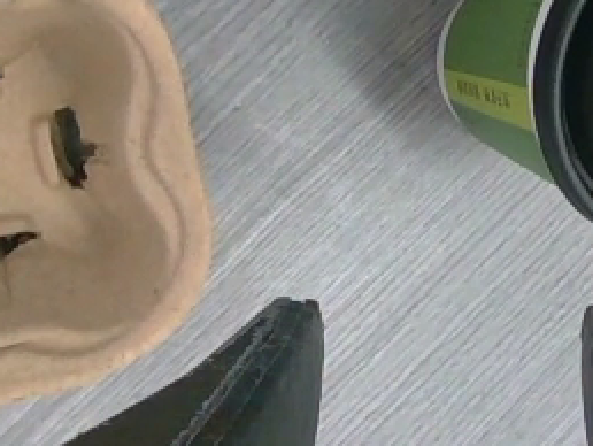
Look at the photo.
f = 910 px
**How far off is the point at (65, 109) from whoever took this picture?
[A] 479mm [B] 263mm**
B

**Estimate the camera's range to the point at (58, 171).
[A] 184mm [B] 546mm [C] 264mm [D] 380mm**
C

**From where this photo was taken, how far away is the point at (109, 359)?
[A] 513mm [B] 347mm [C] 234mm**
C

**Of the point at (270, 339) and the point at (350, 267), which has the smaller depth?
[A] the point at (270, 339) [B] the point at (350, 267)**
A

